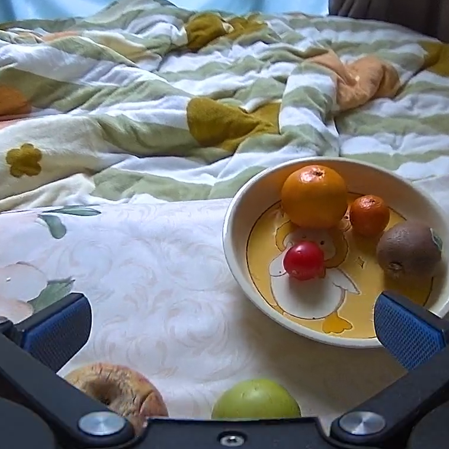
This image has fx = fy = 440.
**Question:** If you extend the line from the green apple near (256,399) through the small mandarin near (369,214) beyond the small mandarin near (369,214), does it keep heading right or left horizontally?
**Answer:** right

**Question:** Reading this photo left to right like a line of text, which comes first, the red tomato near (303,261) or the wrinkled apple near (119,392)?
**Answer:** the wrinkled apple

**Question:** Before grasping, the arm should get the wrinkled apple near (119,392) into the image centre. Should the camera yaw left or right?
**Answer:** left

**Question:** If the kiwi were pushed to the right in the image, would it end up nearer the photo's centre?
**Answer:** no

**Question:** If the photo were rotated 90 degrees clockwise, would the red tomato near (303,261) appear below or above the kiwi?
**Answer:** above

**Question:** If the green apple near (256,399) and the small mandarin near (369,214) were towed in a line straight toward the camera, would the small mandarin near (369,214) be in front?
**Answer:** no

